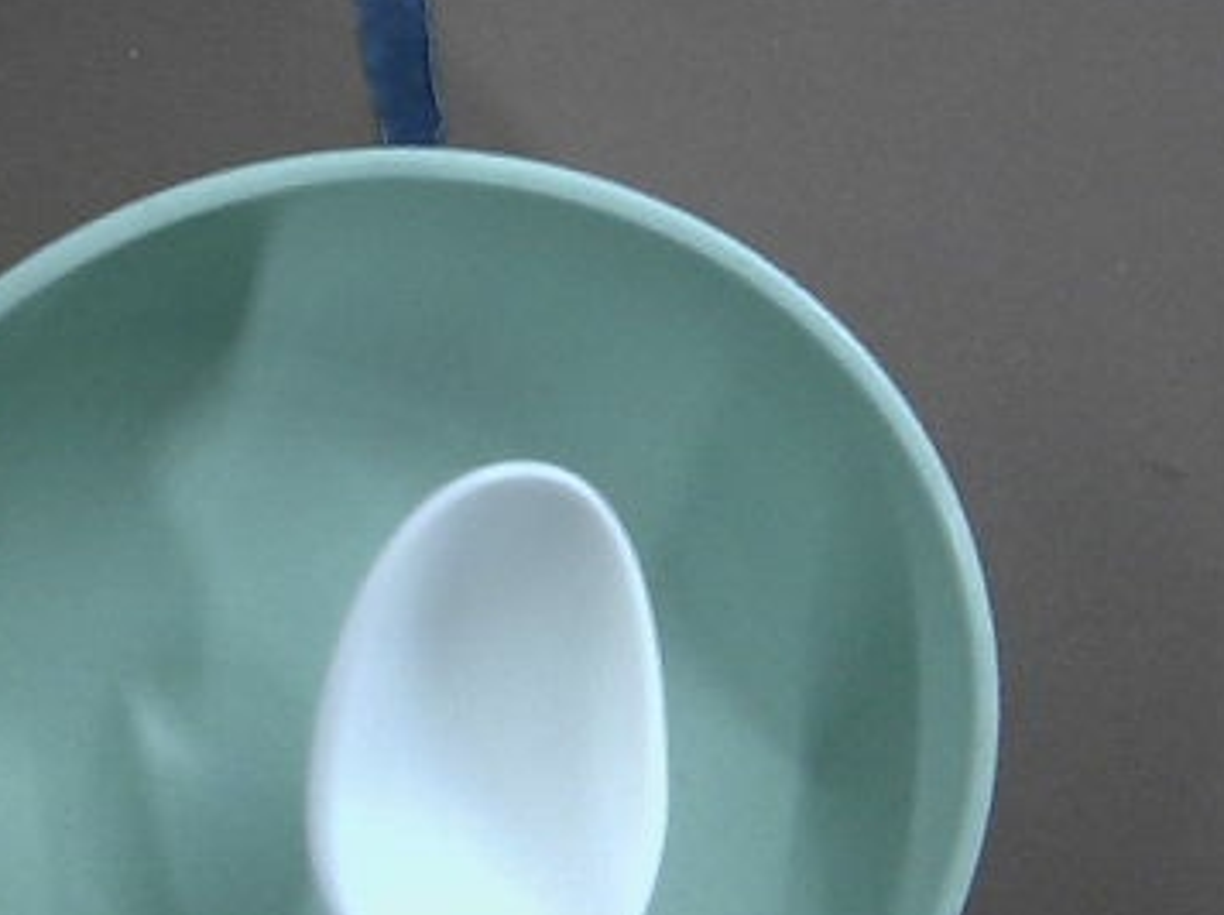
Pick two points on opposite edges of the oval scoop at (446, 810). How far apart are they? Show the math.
True size: about 3.6 cm
Opposite edges: (306, 810), (666, 810)
Size in pixels = 666 - 306 = 360 px
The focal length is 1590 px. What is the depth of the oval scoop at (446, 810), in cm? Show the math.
Distance = focal length * true size / size in pixels = 1590 * 3.6 / 360 = 15.9 cm
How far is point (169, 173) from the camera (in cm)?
20.7
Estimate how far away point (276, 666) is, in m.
0.214
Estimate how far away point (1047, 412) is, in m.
0.231
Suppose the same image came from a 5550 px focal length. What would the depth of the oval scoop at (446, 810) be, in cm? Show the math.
Distance = focal length * true size / size in pixels = 5550 * 3.6 / 360 = 55.5 cm
